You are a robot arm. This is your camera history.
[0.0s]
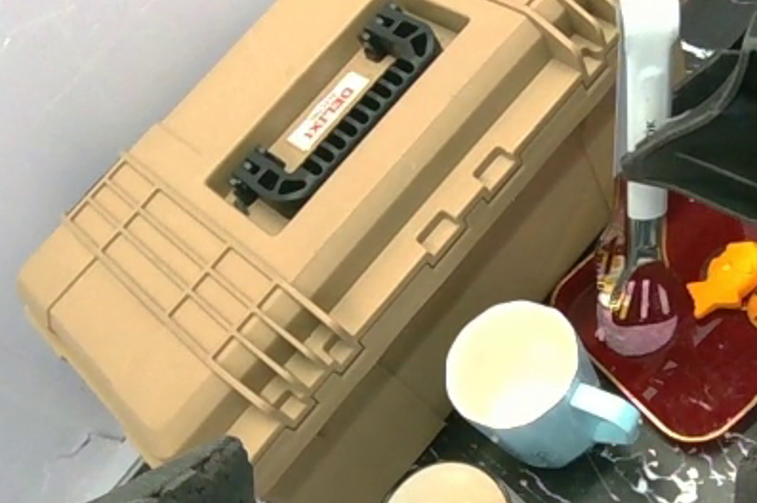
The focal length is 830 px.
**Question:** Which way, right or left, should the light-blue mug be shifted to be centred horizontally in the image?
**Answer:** left

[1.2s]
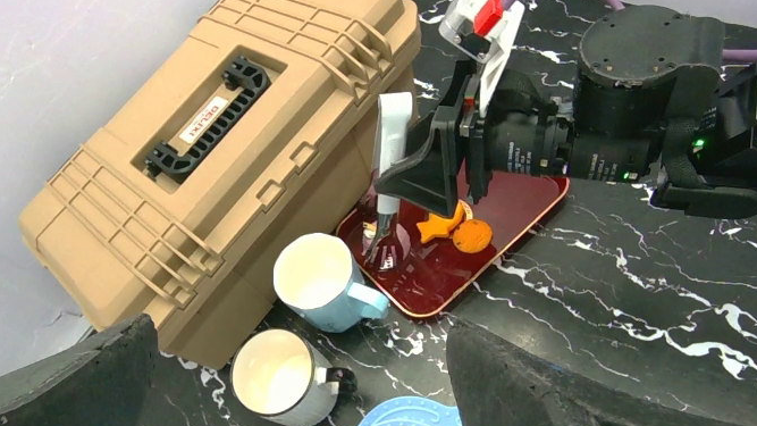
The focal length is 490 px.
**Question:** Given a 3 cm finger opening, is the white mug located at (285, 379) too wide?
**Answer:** Yes.

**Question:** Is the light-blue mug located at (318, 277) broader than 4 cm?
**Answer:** Yes.

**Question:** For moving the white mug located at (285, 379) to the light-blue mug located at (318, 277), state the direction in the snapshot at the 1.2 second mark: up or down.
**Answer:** up

